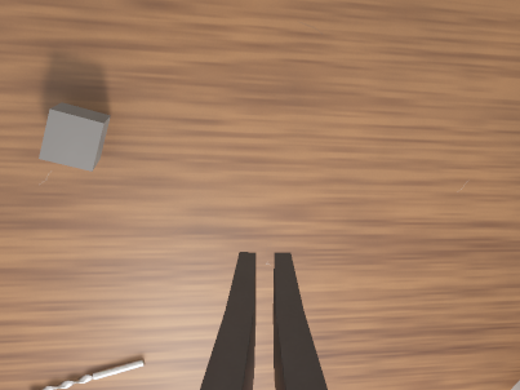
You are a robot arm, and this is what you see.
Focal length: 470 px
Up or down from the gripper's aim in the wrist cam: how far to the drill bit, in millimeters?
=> 139 down
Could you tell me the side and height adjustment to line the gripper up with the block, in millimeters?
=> 87 left and 6 up
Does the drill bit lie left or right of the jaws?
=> left
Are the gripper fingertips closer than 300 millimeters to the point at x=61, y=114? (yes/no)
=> Yes.
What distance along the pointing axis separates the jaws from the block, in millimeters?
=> 94
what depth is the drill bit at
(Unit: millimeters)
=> 268
